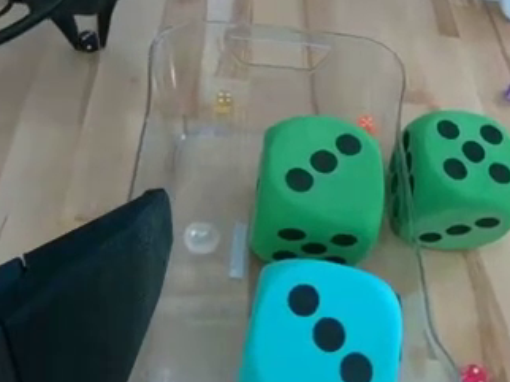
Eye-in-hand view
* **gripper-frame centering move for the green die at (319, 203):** 0.6 inches to the left; 3.6 inches down
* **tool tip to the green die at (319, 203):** 7.8 inches
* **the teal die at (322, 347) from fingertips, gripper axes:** 0.5 inches to the left; 5.3 inches down; 4.3 inches forward
